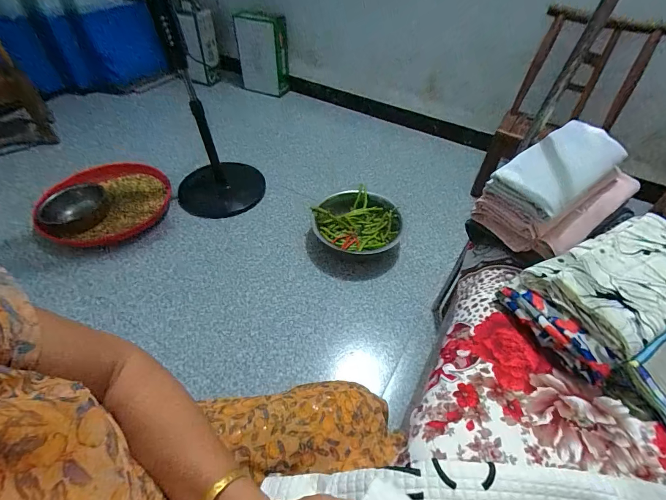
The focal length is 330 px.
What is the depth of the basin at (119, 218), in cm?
121.8
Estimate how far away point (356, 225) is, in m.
1.15
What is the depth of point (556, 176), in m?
0.53
